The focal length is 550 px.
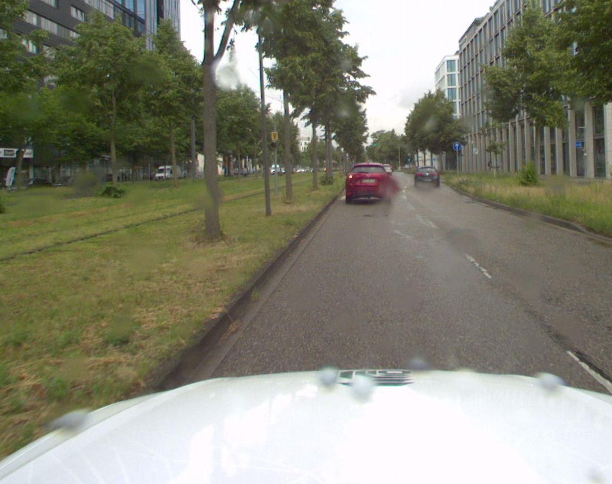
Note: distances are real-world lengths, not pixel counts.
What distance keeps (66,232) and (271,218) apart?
4.90 metres

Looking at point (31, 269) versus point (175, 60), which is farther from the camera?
point (175, 60)

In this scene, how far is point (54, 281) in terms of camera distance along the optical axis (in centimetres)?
766

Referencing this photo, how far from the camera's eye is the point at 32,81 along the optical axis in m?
22.0

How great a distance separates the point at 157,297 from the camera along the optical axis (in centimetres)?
599

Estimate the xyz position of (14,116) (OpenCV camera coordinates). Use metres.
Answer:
(-20.31, -8.91, 39.89)

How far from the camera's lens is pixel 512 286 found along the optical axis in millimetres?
6763

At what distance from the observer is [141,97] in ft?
122

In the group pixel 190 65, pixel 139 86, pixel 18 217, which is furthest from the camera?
pixel 190 65

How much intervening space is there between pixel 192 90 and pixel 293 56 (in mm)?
28837

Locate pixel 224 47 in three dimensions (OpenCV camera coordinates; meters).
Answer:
(-1.44, -3.46, 9.64)

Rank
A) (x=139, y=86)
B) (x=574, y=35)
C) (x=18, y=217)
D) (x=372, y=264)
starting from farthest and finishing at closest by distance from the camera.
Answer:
1. (x=139, y=86)
2. (x=18, y=217)
3. (x=574, y=35)
4. (x=372, y=264)

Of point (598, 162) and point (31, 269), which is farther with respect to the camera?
point (598, 162)

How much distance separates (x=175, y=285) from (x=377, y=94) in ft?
83.0

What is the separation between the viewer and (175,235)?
40.5 feet

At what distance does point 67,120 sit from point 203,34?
4169cm

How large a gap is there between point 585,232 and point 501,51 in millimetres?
20370

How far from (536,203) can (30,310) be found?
45.1ft

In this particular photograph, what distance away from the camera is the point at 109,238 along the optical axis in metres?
12.3

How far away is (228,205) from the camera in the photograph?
71.8ft

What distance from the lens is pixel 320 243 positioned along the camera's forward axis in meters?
11.2

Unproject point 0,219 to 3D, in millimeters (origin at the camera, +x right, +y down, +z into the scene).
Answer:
(-9634, -810, 18604)

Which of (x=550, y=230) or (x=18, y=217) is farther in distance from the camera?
(x=18, y=217)
